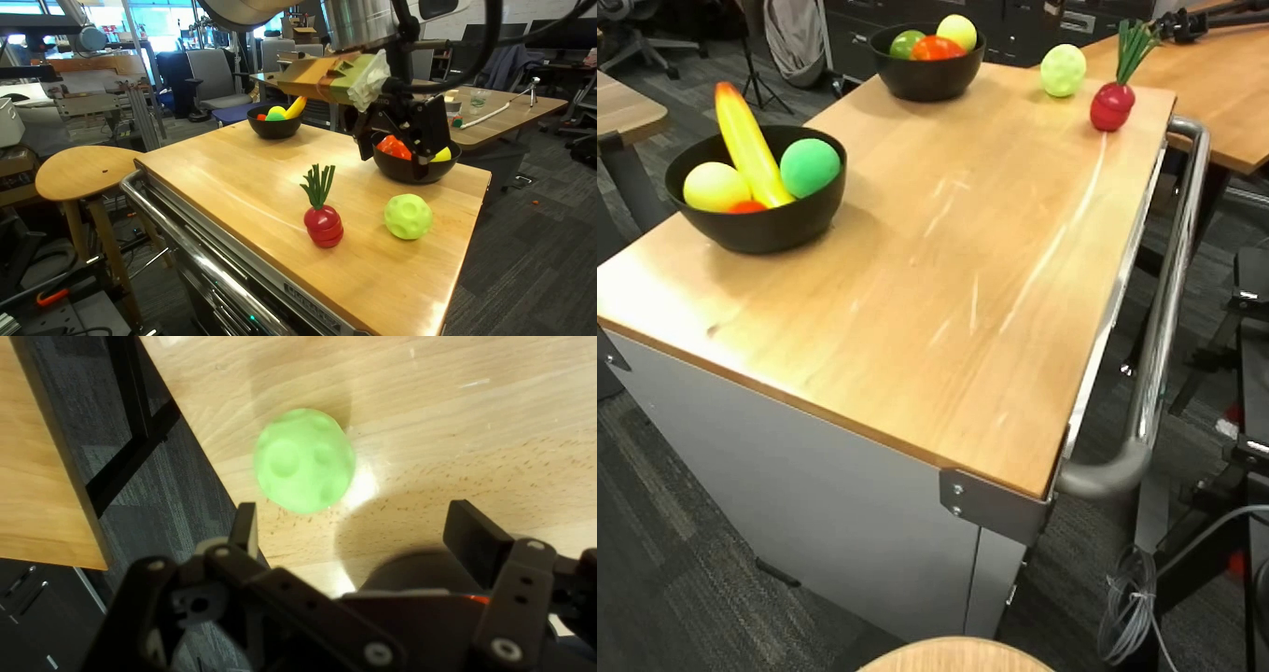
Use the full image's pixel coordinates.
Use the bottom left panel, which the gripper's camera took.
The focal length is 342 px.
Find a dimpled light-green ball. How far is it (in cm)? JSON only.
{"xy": [304, 460], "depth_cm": 19.2}
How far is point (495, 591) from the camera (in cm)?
8.7
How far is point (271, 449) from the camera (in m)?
0.195
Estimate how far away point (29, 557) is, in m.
0.579
